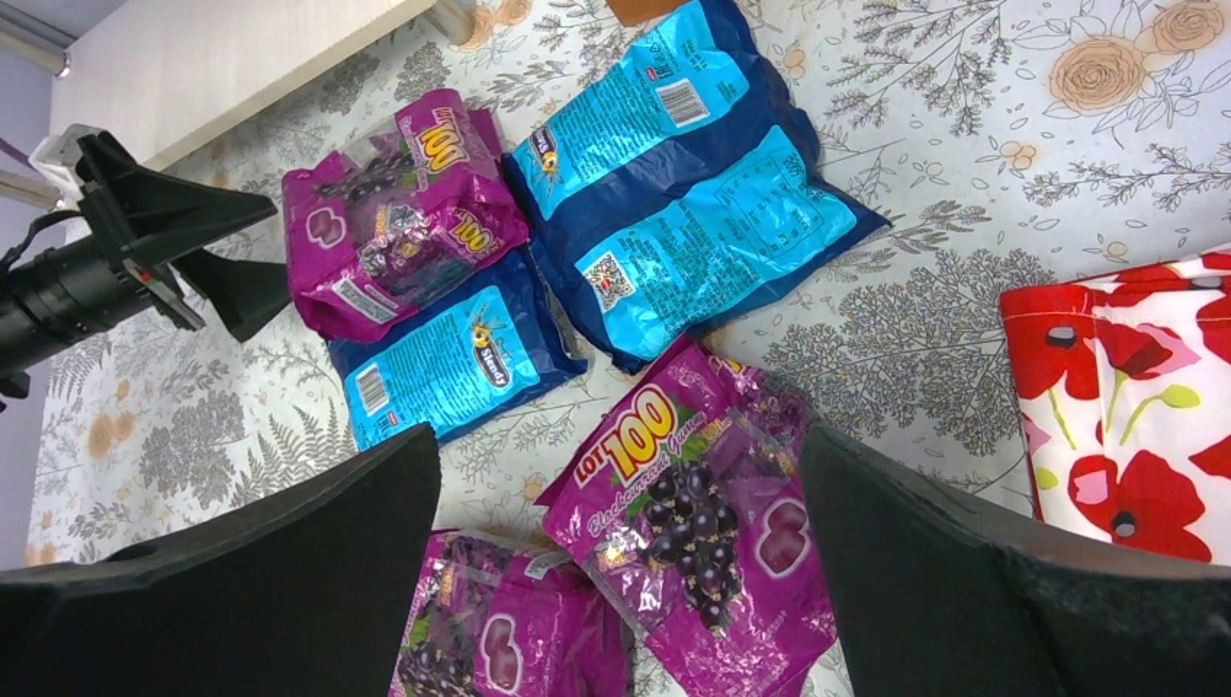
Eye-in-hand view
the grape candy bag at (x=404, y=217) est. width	14.7 cm
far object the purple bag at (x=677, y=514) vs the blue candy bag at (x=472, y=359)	the blue candy bag
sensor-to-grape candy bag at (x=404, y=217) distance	37.7 cm
